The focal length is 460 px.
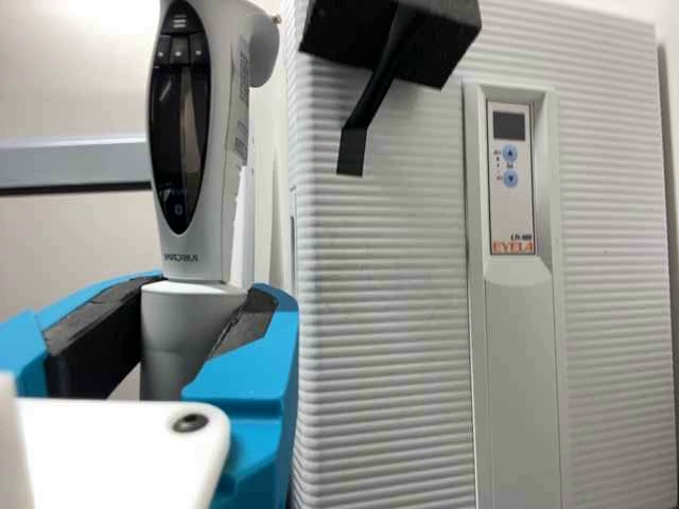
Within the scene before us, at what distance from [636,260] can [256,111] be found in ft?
1.28

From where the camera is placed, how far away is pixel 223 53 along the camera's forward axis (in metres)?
0.11

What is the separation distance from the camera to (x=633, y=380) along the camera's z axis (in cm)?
38.5

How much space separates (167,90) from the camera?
11.0 cm

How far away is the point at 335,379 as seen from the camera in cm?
32.0

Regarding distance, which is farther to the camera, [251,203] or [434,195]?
[251,203]

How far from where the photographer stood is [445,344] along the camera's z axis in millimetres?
341

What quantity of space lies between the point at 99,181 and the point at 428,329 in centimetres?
29.7

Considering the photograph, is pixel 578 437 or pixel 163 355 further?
pixel 578 437

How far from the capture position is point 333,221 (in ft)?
1.06

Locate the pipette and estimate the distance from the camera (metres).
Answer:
(202, 138), 0.113 metres

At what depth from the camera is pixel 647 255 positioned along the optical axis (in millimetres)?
397

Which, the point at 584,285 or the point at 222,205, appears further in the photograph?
the point at 584,285

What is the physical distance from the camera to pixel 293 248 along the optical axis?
1.114ft

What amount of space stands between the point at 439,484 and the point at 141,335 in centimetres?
28.8

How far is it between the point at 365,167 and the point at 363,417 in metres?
0.18

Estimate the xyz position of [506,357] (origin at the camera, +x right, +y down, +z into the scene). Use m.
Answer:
(0.126, 0.078, 0.351)

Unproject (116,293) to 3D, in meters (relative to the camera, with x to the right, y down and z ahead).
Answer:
(-0.055, 0.009, 0.115)
